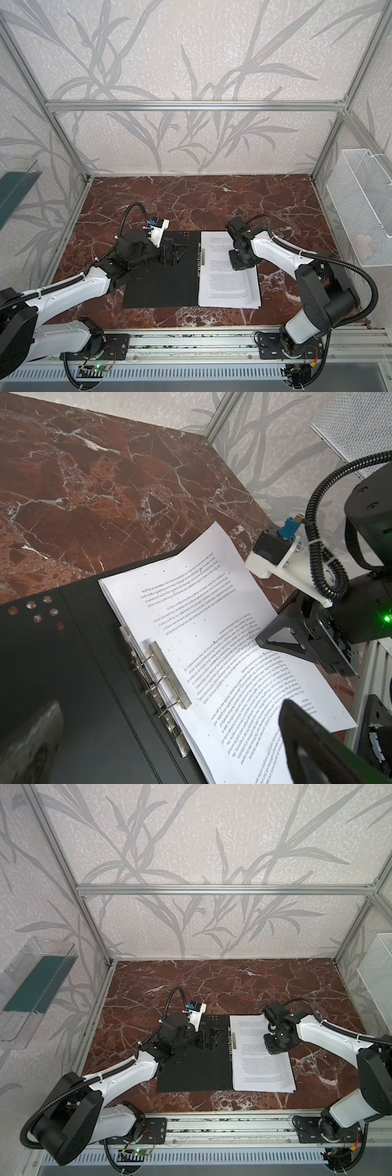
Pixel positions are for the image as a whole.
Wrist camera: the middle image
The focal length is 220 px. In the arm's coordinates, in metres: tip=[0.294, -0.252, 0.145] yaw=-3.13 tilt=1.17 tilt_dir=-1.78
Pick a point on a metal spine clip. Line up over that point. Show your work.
Metal spine clip: pixel (167, 677)
Spot straight below the gripper: (97, 739)
Error right in the image ≈ 0.057 m
Error up in the image ≈ 0.049 m
Image right, in the arm's axes = (cos(yaw), sin(yaw)) = (cos(-3.13), sin(-3.13)) = (-1.000, -0.012)
Image up, in the arm's axes = (-sin(yaw), cos(yaw)) = (0.012, -1.000)
Move = error right × image right + error up × image up = 0.057 × (-1.000, -0.012) + 0.049 × (0.012, -1.000) = (-0.056, -0.050) m
Target = tip + move = (0.294, -0.252) + (-0.056, -0.050) = (0.238, -0.302) m
Length of the move = √((-0.056)² + (-0.050)²) = 0.075 m
Lined up already (within 0.02 m)? 0.075 ≥ 0.02, so no
